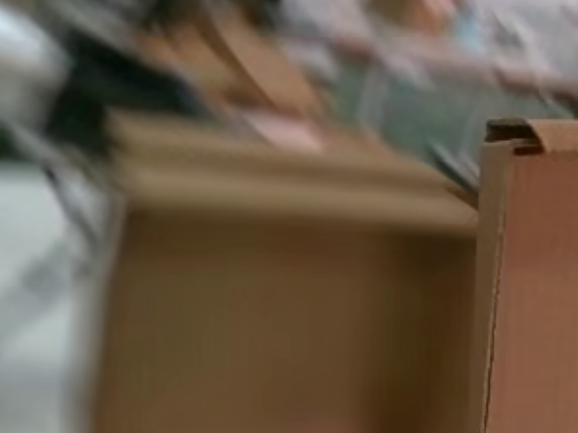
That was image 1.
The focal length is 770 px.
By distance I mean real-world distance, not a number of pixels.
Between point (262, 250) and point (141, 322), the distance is six centimetres.
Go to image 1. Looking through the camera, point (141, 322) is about thirty-seven centimetres away.
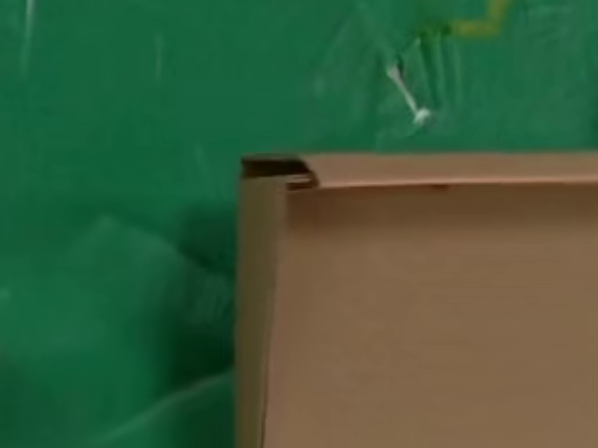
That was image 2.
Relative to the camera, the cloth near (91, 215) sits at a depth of twenty-four centimetres.
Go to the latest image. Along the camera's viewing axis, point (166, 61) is twenty-five centimetres out.
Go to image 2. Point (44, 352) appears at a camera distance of twenty-three centimetres.
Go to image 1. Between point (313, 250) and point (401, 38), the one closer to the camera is point (313, 250).
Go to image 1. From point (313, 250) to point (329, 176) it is four centimetres.
